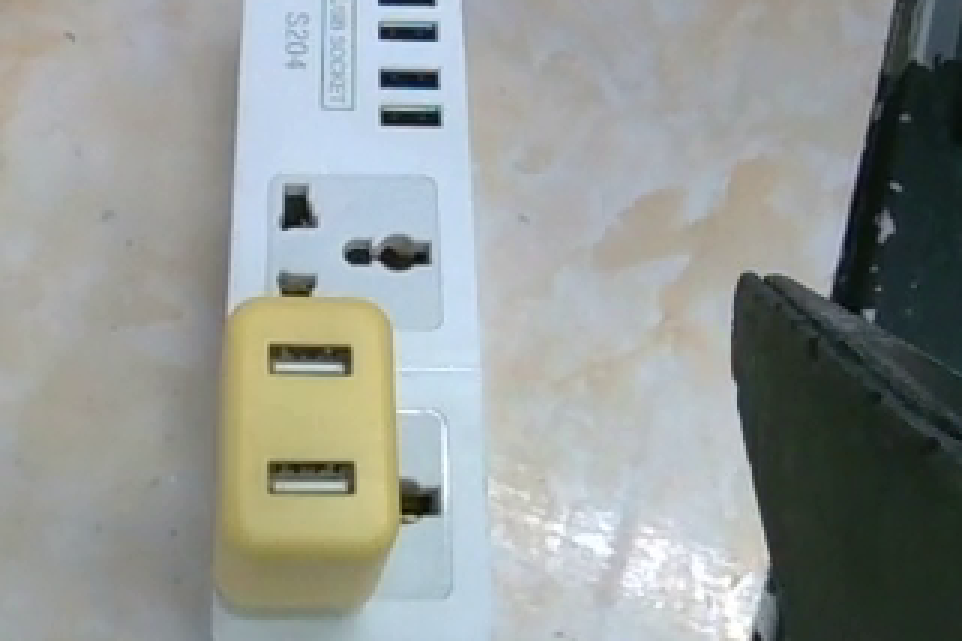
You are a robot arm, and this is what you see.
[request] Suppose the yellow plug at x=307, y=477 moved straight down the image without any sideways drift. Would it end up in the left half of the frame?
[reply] yes
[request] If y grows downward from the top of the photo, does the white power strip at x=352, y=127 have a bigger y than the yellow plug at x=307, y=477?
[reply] no
